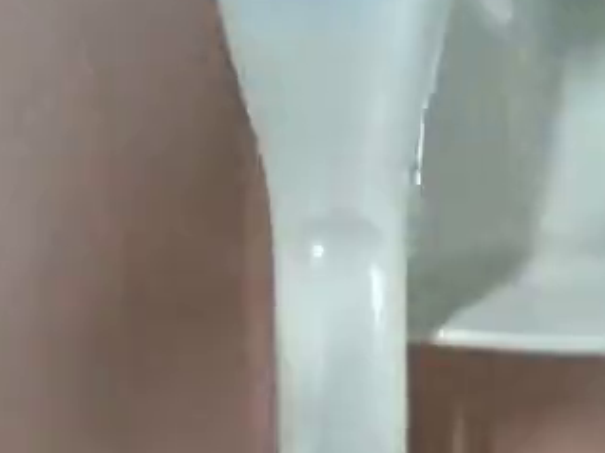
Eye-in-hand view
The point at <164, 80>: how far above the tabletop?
About 0 millimetres
